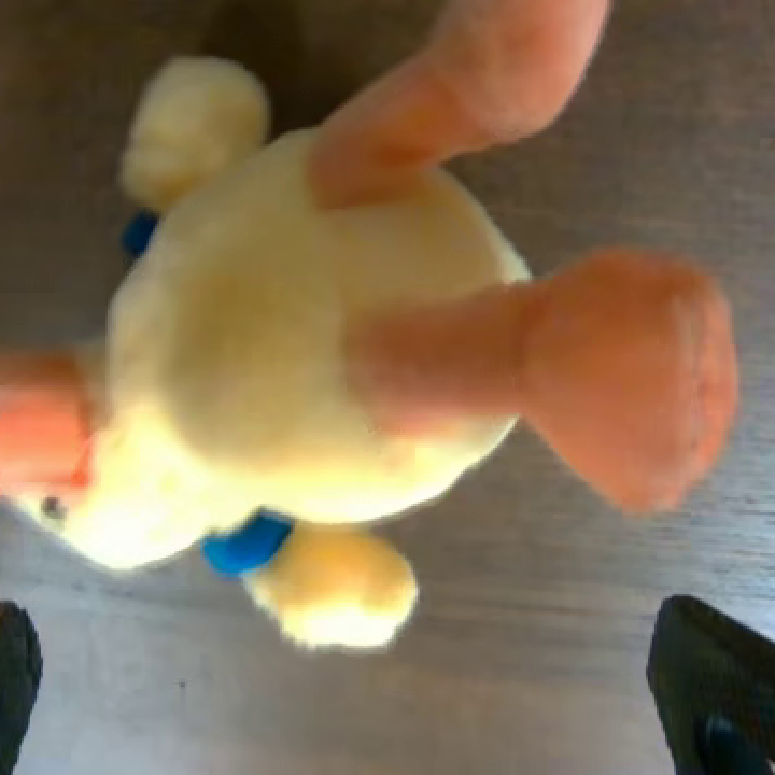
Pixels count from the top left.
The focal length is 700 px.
axial distance tip to the yellow plush toy at (326, 362) ... 0.6in
hand lateral shift for the yellow plush toy at (326, 362) ... left 0.1in
gripper-frame up/down to the yellow plush toy at (326, 362) ... up 1.3in
